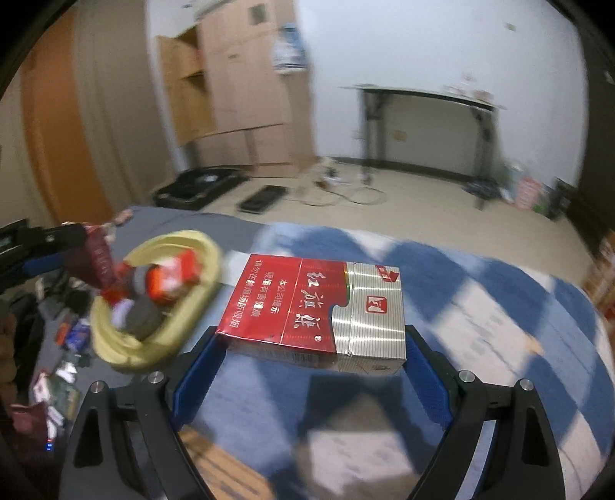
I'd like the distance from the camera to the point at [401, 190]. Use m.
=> Looks like 1.473 m.
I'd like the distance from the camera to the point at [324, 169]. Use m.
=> Looks like 1.848 m.
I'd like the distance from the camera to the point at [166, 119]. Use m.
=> Looks like 1.600 m.
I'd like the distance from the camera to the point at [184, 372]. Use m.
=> Looks like 0.071 m.
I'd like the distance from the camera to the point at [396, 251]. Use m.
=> Looks like 0.322 m.
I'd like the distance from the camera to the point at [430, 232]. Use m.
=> Looks like 1.113 m.
